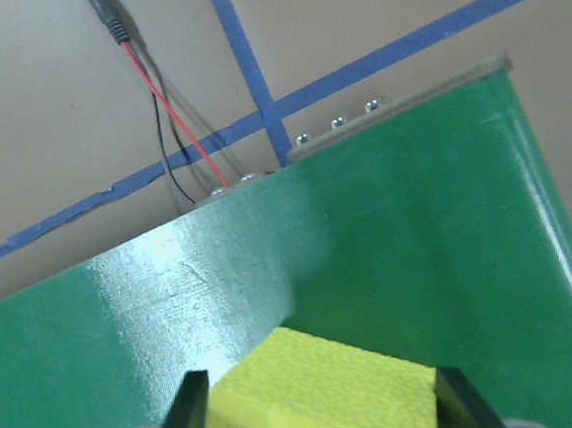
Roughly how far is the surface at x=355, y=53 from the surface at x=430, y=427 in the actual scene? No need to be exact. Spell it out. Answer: seventeen centimetres
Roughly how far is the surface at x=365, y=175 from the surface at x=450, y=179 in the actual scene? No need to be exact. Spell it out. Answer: three centimetres
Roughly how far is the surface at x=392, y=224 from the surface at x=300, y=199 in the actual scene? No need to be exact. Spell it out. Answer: three centimetres
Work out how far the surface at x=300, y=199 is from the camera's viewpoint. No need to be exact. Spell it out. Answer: seventeen centimetres
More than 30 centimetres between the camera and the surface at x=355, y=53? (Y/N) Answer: N
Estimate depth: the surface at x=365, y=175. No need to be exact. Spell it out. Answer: sixteen centimetres
